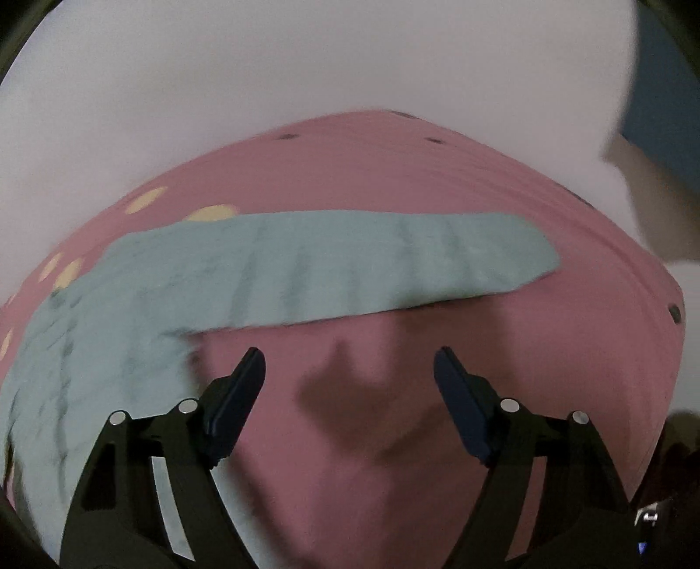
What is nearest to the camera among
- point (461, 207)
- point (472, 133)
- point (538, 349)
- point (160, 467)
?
point (160, 467)

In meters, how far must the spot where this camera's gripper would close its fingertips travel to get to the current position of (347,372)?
0.07

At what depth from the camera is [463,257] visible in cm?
24.3

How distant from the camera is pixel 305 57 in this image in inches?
21.28

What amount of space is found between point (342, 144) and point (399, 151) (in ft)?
0.43

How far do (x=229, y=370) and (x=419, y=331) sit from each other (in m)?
0.16

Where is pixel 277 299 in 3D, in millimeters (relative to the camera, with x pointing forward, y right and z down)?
(229, -64, 14)

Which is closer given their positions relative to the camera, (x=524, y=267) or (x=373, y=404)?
(x=373, y=404)

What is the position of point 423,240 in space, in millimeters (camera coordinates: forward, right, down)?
(264, 73, -43)

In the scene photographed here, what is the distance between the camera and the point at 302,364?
0.647 feet

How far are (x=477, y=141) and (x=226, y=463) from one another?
0.77 metres

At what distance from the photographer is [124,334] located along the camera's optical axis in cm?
21.1

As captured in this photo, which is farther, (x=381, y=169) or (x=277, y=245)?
(x=381, y=169)

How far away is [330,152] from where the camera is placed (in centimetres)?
49.5

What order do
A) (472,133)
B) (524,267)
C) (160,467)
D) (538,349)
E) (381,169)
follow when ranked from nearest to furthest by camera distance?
(160,467) < (538,349) < (524,267) < (381,169) < (472,133)

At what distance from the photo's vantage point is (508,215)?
293 millimetres

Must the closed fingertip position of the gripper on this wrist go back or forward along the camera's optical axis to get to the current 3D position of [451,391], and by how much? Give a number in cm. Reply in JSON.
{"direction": "back", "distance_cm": 4.0}

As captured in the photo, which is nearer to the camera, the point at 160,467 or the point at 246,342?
the point at 160,467

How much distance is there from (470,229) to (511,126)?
41.9 cm

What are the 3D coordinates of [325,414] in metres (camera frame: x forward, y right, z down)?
(0.171, -0.017, 0.090)

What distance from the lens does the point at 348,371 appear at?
7.56 inches

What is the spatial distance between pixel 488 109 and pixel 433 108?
0.20m

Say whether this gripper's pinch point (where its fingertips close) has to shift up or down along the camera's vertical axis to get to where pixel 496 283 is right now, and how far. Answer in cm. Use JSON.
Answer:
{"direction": "up", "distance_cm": 3.7}

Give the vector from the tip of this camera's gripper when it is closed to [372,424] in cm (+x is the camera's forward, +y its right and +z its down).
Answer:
(3.5, 1.3, 5.8)

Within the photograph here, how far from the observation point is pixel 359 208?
34.1 centimetres

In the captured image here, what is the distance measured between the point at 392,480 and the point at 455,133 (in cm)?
71.3

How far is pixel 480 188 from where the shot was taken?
1.201ft
